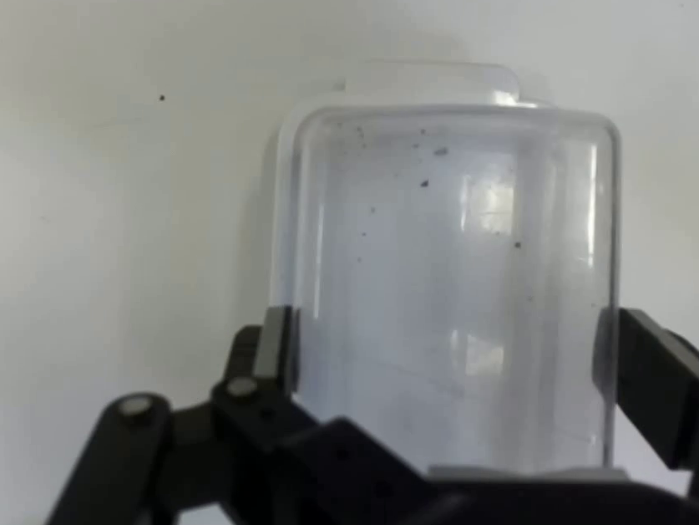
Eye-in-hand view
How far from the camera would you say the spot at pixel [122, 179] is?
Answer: Looks like 23.0 cm.
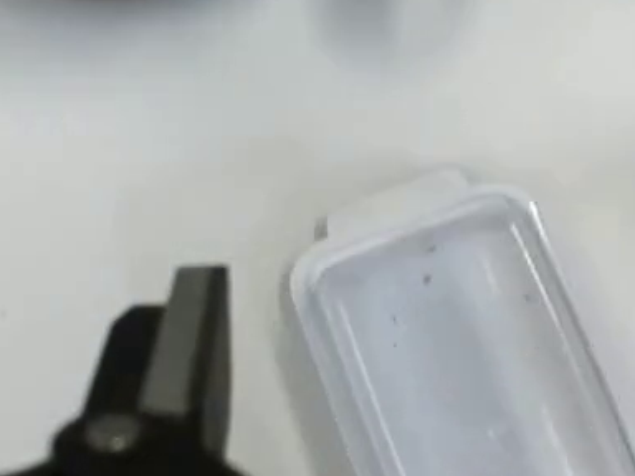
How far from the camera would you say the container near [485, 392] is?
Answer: Looks like 48.2 cm.
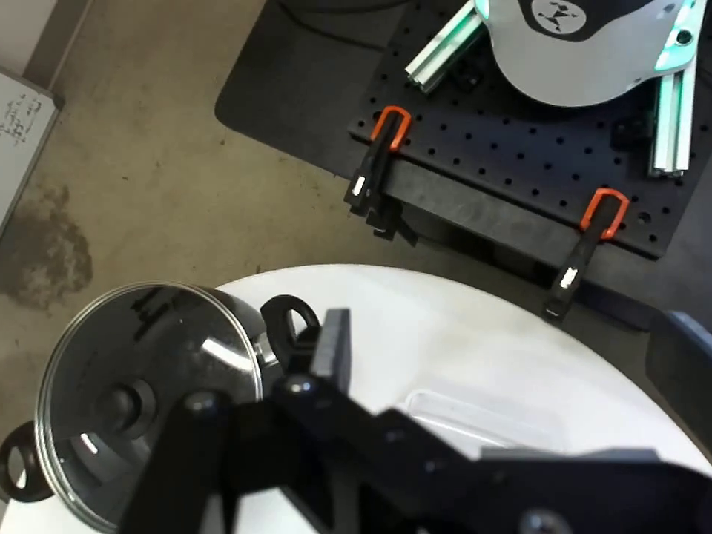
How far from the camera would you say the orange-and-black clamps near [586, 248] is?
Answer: Looks like 42.5 cm.
